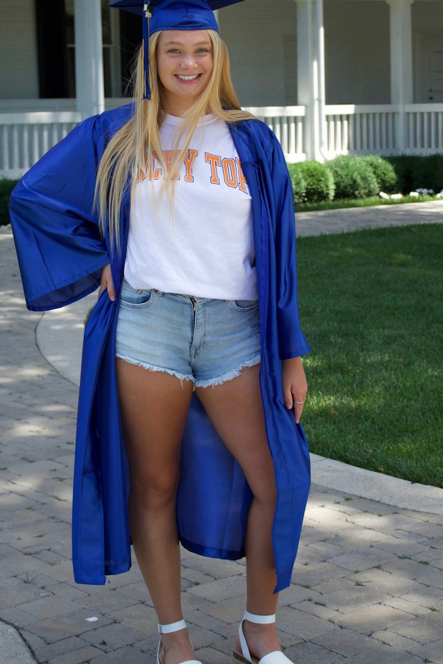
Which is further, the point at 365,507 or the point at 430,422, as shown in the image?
the point at 430,422

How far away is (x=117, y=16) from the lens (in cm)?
1802

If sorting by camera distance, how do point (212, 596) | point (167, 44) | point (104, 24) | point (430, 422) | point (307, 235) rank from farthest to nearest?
point (104, 24) → point (307, 235) → point (430, 422) → point (212, 596) → point (167, 44)

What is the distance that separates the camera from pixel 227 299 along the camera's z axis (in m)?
3.10

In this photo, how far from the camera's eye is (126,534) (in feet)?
10.5

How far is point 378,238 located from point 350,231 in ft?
2.38

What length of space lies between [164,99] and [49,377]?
4.07 metres

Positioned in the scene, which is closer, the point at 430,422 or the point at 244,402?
the point at 244,402

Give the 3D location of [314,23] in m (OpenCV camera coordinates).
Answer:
(1.46, -4.82, 17.65)

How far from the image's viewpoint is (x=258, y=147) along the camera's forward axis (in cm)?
311

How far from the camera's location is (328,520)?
457 cm

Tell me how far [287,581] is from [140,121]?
1337 millimetres

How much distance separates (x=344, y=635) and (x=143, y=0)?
2.00 m

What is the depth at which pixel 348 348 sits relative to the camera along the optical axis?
7.34 meters

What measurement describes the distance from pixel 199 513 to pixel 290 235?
0.85 m

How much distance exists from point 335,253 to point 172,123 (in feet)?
26.6

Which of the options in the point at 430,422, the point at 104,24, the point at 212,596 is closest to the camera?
the point at 212,596

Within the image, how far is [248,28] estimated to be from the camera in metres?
20.1

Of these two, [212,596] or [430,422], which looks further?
[430,422]

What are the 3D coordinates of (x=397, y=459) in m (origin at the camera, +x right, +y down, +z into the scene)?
(0.79, 0.57, 5.17)

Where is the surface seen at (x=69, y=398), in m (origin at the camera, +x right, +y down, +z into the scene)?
(-0.87, 0.38, 6.56)

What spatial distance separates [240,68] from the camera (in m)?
20.1

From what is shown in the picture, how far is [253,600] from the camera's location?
3291 mm
